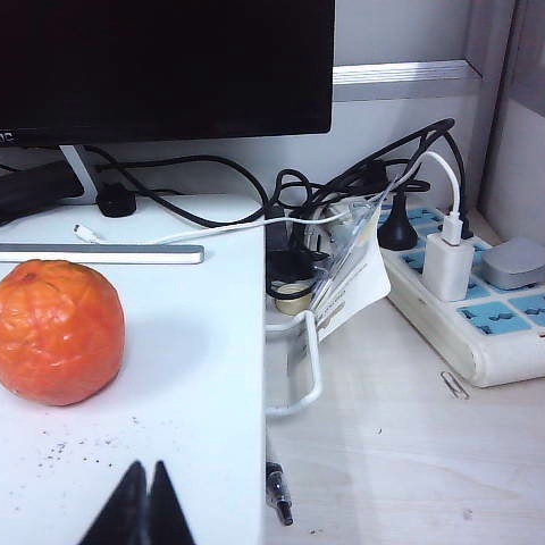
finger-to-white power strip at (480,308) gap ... 13.4 inches
